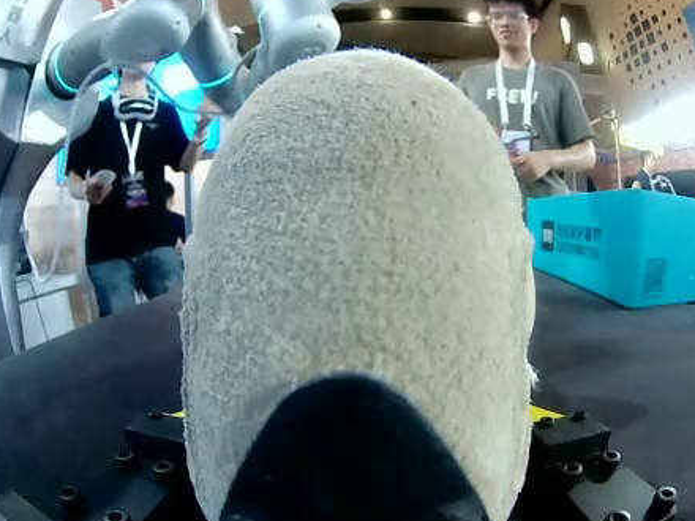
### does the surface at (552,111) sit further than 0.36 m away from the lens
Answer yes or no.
Yes

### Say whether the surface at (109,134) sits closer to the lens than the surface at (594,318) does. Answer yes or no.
No

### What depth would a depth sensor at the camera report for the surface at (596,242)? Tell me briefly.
Close to 0.359 m.

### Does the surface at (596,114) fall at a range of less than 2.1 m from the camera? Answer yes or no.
No

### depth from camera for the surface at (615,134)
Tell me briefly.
Somewhere near 4.254 m.

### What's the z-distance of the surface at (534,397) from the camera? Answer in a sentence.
The surface at (534,397) sits about 0.158 m away.

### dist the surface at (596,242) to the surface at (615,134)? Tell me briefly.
Straight line: 6.360 m.

